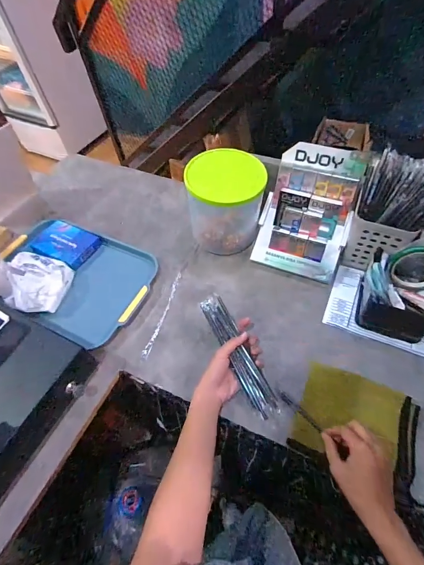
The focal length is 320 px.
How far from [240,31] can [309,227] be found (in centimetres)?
104.7

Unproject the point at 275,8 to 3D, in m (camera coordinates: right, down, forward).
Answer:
(0.226, -0.968, 1.087)

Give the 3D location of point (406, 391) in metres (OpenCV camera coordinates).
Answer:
(0.324, 0.181, 0.520)

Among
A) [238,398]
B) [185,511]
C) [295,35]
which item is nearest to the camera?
[185,511]

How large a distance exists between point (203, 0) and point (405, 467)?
5.083ft

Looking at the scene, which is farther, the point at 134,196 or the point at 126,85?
the point at 126,85

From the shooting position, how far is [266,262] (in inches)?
26.64

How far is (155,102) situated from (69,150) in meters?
1.093

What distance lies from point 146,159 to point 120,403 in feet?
5.466

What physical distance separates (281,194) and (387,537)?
55.9 cm

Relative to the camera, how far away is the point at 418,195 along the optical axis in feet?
1.691

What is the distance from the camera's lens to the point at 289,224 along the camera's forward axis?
0.653 m

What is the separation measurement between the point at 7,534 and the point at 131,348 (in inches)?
12.10

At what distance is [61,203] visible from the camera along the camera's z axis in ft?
2.774

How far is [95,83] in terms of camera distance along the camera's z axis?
1735mm

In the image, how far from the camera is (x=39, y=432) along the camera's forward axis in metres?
0.509

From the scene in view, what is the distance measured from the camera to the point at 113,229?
0.791m

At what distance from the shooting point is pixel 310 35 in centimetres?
114.0

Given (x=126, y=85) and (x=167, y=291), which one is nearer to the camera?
(x=167, y=291)

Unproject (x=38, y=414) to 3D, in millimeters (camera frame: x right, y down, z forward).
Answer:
(-271, 205, 507)

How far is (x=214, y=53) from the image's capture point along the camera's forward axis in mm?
1336

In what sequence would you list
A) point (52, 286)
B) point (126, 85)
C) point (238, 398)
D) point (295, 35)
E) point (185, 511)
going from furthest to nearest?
1. point (126, 85)
2. point (295, 35)
3. point (52, 286)
4. point (238, 398)
5. point (185, 511)

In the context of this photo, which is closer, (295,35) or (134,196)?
(134,196)
